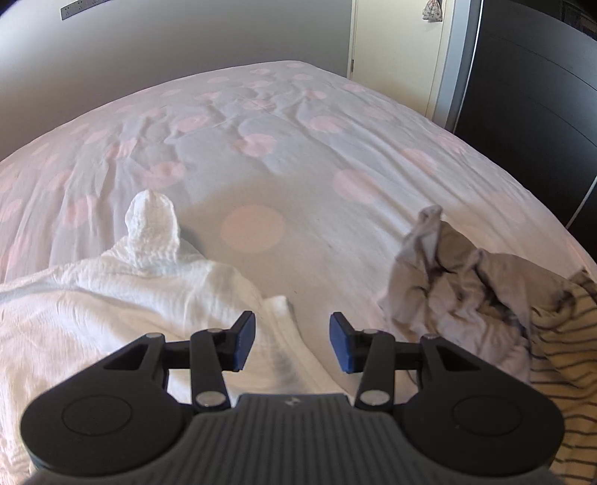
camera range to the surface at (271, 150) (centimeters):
41.6
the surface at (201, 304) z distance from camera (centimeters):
21.5
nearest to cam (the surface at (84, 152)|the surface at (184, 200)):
surface at (184, 200)
